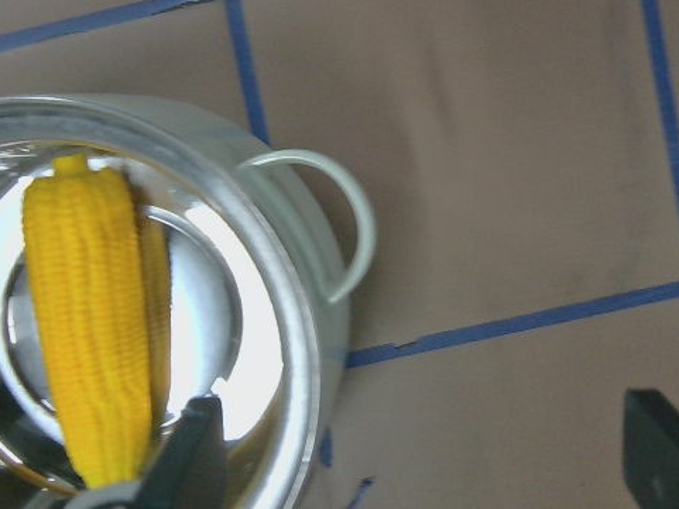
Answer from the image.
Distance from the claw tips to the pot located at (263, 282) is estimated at 125 mm.
